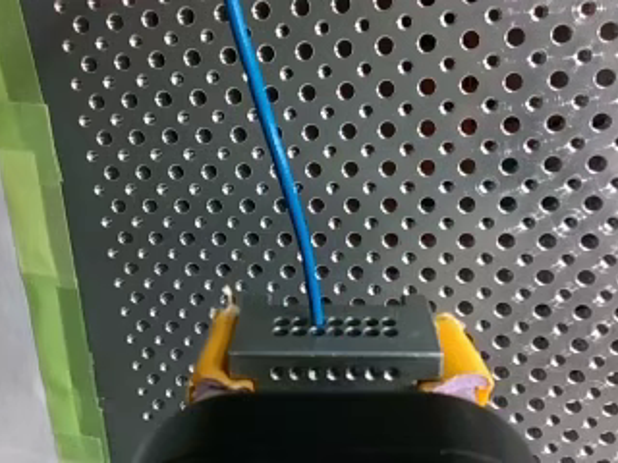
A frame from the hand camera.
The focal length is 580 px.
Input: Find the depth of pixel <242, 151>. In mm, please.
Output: 320
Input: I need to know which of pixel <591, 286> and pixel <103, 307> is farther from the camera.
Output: pixel <103, 307>
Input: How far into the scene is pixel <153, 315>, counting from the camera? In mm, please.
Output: 373
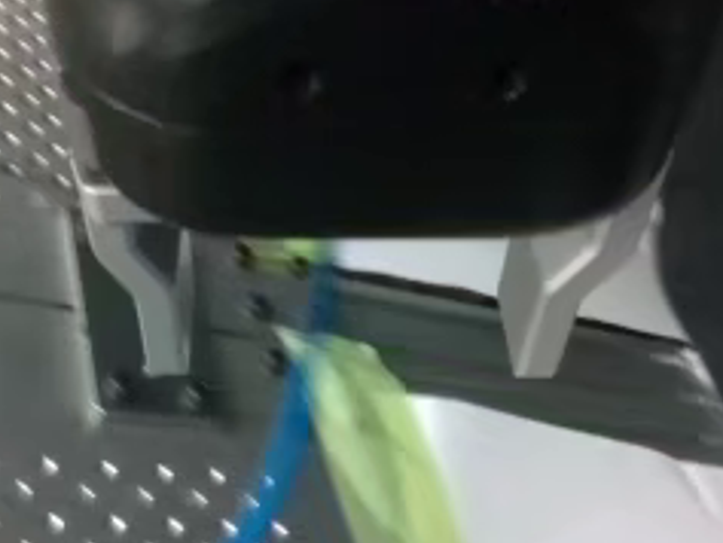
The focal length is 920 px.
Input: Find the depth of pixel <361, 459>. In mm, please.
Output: 361
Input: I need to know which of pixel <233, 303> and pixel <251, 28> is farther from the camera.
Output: pixel <233, 303>
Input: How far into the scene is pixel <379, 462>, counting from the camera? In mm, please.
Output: 365
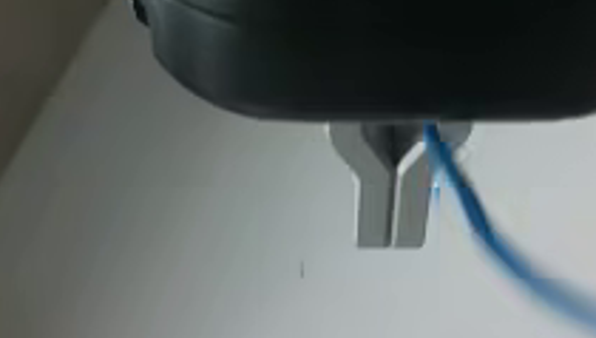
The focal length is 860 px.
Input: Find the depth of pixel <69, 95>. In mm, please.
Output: 2063
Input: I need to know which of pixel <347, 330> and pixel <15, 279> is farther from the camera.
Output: pixel <15, 279>
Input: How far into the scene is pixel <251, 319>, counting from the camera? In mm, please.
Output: 1242
